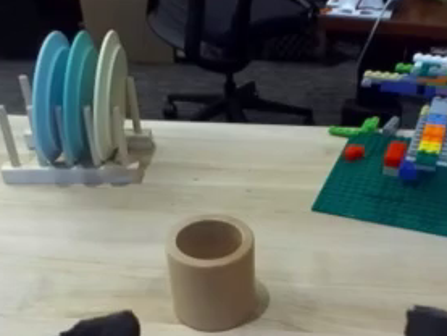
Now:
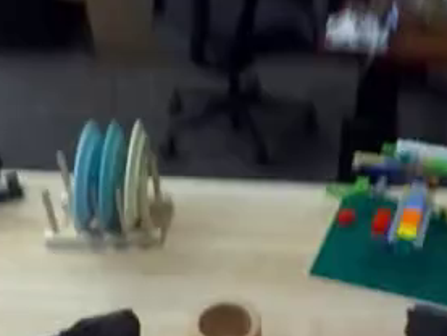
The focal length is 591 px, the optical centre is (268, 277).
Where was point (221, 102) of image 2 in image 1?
[217, 104]
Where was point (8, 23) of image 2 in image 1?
[1, 25]
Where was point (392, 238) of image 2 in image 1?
[411, 158]
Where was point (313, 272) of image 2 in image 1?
[317, 208]
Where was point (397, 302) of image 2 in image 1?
[417, 238]
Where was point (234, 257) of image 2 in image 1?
[224, 193]
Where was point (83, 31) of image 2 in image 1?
hidden
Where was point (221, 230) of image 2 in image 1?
[210, 167]
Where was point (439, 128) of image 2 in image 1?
hidden
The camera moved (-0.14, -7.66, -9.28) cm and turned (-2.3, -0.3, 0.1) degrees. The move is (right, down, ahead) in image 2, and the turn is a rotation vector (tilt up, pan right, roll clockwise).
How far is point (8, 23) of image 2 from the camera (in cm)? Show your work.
Match in image 1: (1, 25)
Lens distortion: small
Corrected for the turn = (1, 25) rotated by (2.3, 0.3, -0.1) degrees = (-1, -2)
Shift in y = -2 - 23 = -25 px
Pixels from centre = -2 - 277 = -279 px
Depth = (focal length * move down - pixels from centre * move ahead) / shift = (591 * (-7.66) - (-279) * (-9.28)) / (-25) = (-4527.06 - 2589.12) / (-25) = -7116.18 / (-25) = 284.6 cm
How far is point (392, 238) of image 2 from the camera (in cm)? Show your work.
Match in image 1: (411, 158)
Lens distortion: small
Corrected for the turn = (411, 158) rotated by (2.3, 0.3, -0.1) degrees = (415, 133)
Shift in y = 133 - 238 = -105 px
Pixels from centre = 133 - 277 = -144 px
Depth = (focal length * move down - pixels from centre * move ahead) / shift = (591 * (-7.66) - (-144) * (-9.28)) / (-105) = (-4527.06 - 1336.32) / (-105) = -5863.38 / (-105) = 55.8 cm
